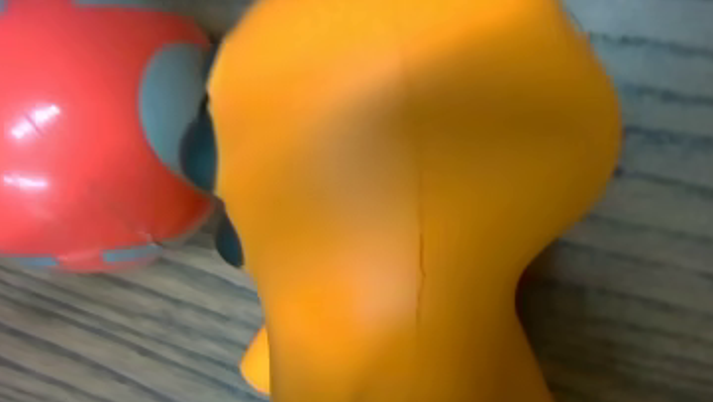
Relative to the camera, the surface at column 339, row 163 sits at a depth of 3.5 inches.
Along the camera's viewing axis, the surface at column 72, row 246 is 4.8 inches out.
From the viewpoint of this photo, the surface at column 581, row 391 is 5.7 inches away.
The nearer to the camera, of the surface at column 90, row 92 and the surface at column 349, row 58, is the surface at column 349, row 58.
